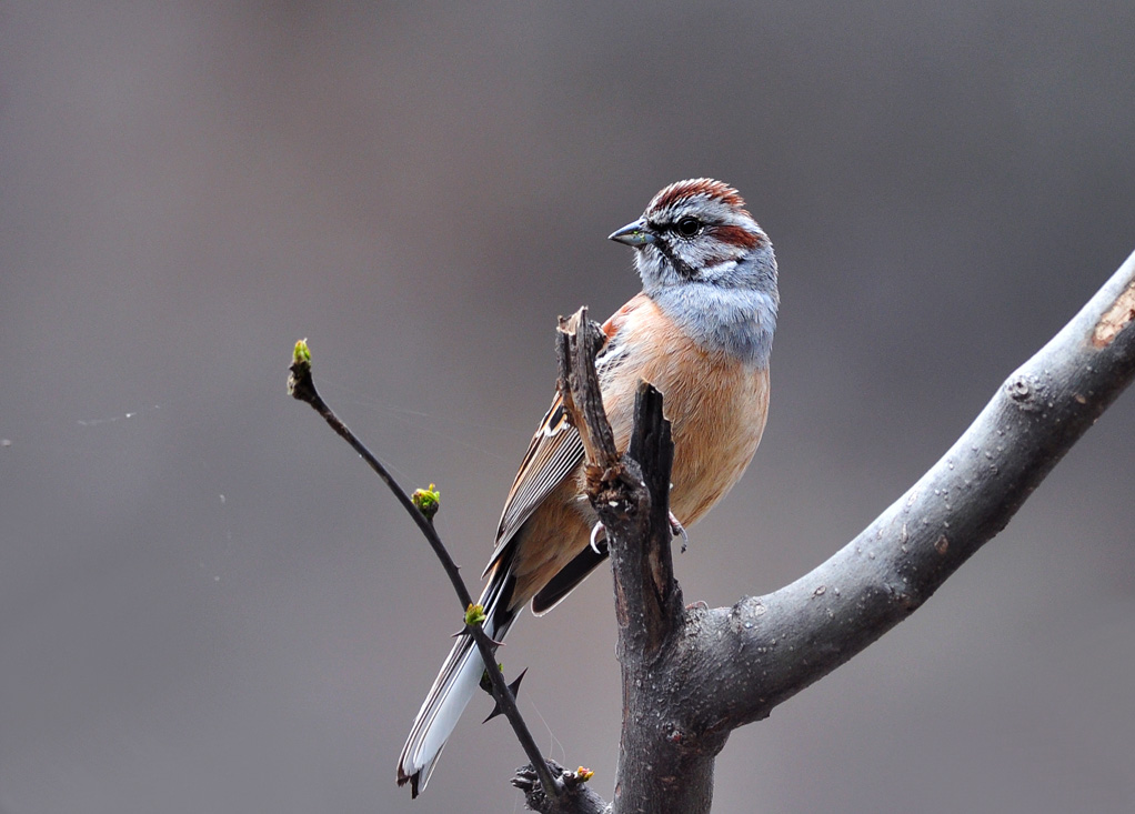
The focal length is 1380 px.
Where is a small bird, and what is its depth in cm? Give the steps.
Position in the image: (703, 410)
Edge pixels: (412, 792), (753, 219)
Size in pixels = √((753 - 412)² + (792 - 219)²) = 667 px
Physical size ≈ 16.5 cm
Distance = focal length · physical size / size in pixels = 1380 · 16.5 / 667 = 34.1 cm
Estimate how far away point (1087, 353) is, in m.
0.239
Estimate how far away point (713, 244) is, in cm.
35.9
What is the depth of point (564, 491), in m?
0.339
